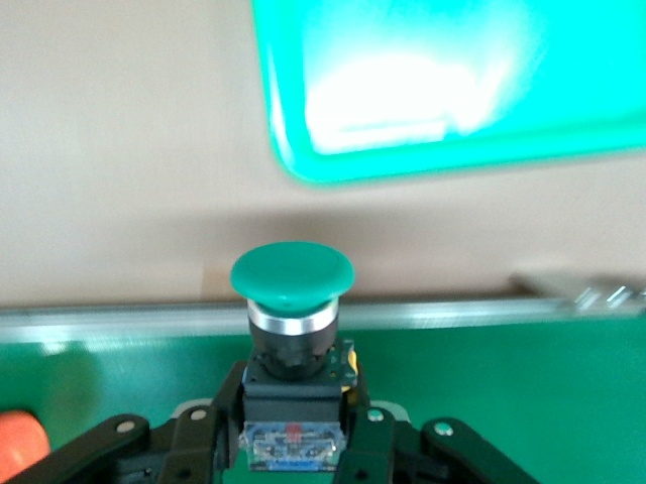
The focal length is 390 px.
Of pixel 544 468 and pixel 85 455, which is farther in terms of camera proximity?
pixel 544 468

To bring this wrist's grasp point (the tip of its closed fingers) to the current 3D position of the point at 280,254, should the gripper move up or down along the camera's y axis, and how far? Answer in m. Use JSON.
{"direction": "up", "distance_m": 0.056}

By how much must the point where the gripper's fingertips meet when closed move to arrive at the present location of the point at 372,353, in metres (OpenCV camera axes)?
(0.036, -0.001, 0.045)

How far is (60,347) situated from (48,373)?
1.8 centimetres

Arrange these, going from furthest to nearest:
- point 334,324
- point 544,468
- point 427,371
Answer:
point 544,468 > point 427,371 > point 334,324

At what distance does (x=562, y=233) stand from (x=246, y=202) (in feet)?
0.658

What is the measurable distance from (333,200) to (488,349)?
0.127 m

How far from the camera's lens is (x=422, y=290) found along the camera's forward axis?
255 millimetres

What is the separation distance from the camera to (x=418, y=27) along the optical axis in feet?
0.743

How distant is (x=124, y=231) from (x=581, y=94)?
0.297 m

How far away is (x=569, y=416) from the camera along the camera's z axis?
0.242 m

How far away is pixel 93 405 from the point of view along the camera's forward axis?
21.7 centimetres

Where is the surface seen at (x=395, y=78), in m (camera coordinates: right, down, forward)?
(0.041, -0.099, 0.232)

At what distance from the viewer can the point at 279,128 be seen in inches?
8.61

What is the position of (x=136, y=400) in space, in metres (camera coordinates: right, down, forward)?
(-0.105, 0.087, 0.215)

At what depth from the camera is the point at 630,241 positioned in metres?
0.243

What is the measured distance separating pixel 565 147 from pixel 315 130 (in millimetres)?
142

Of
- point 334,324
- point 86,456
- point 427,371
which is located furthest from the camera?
point 427,371

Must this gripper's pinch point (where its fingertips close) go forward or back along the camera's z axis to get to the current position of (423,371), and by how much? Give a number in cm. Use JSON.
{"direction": "forward", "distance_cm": 5.2}

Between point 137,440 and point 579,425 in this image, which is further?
point 579,425

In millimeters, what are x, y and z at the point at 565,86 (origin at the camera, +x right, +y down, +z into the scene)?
(141, -93, 228)

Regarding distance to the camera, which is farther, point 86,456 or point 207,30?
point 207,30

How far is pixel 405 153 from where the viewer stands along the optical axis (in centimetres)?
22.5

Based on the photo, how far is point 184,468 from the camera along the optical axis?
88mm

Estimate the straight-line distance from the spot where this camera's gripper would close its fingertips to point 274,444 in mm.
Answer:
35

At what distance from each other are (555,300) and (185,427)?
0.605ft

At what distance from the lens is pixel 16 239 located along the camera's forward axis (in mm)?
263
